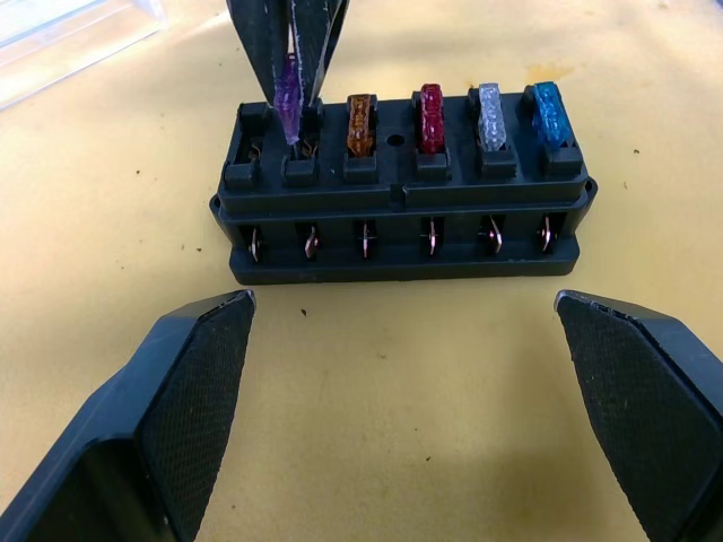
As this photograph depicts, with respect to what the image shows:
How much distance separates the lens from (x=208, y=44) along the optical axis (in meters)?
0.204

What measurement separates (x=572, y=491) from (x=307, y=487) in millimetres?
56

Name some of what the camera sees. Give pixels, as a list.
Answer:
- clear cover (67, 34)

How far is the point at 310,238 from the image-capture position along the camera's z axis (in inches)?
4.65

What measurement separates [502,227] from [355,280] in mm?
41

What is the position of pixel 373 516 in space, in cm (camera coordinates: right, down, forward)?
(0.3, 5.2, 9.6)

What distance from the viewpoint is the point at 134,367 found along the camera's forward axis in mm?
66

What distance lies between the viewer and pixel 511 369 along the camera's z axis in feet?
0.360

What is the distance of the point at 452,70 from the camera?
17.5cm

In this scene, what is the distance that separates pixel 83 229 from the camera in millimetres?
149

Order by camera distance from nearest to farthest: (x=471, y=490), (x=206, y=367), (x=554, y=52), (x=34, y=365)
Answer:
(x=206, y=367), (x=471, y=490), (x=34, y=365), (x=554, y=52)

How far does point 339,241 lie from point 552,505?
77 mm

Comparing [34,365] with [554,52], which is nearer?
[34,365]

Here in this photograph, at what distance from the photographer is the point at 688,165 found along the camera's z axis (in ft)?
0.449

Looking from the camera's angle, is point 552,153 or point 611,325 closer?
point 611,325

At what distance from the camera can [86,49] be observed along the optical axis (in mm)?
210

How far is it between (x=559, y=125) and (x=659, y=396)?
67mm

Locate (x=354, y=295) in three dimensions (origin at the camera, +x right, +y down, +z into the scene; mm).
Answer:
(-1, 6, 127)
